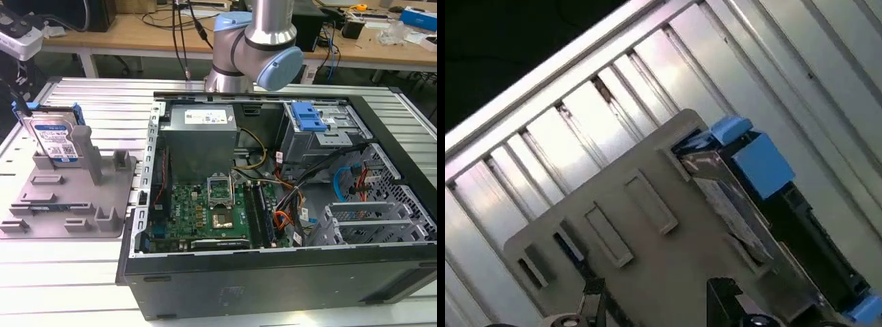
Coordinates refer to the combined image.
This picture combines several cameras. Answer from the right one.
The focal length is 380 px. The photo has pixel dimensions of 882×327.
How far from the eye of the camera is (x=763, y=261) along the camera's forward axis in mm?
272

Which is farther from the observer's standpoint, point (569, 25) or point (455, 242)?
point (569, 25)

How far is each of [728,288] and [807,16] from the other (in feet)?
0.972

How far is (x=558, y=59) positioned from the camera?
33.3 cm

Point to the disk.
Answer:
(731, 202)

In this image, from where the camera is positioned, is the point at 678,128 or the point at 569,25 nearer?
the point at 678,128

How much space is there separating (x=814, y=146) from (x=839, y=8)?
0.130 meters

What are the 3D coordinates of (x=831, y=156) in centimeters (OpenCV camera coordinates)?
(15.2, -0.7, 35.8)

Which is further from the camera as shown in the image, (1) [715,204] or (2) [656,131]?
(2) [656,131]

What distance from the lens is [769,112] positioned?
0.352 m

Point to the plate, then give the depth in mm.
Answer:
(665, 149), 298 mm

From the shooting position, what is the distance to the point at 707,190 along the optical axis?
0.282 m

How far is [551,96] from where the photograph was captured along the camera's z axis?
334 mm

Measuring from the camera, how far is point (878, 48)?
1.182ft

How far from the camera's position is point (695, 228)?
0.337 metres

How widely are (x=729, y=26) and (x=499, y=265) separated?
0.299 m

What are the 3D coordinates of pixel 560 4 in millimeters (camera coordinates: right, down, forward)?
(-317, -492, 1130)

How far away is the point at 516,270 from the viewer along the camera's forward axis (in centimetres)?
30.2

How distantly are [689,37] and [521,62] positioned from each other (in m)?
0.926
